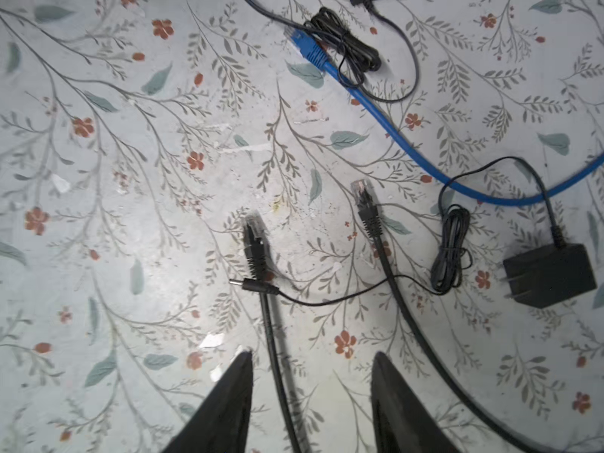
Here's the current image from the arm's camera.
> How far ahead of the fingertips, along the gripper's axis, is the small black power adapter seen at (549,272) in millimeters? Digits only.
92
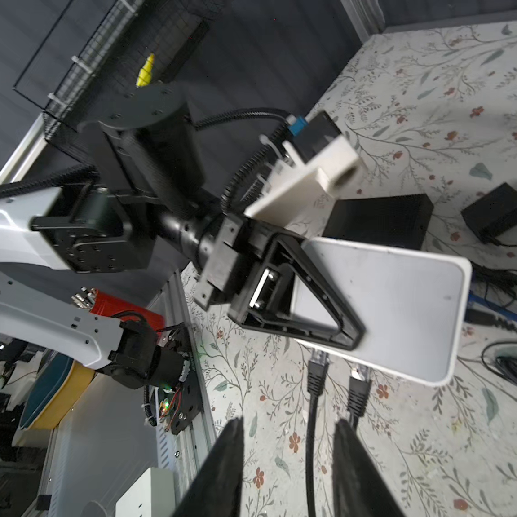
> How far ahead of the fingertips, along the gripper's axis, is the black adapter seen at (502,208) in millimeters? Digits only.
227
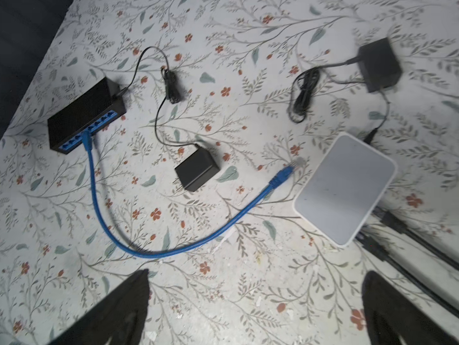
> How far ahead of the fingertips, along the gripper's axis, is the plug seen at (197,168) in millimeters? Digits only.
190
